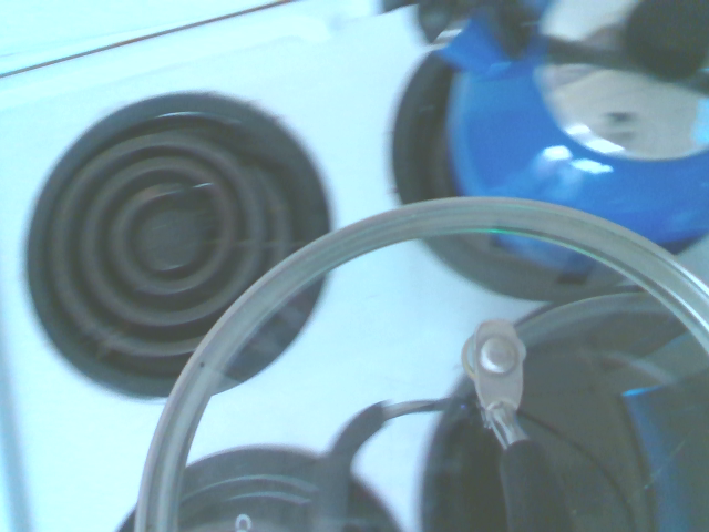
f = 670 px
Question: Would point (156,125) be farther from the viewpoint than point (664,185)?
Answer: Yep

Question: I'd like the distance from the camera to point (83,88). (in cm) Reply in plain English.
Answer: Point (83,88) sits about 42 cm away.

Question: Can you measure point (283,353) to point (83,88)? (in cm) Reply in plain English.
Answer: ~21 cm

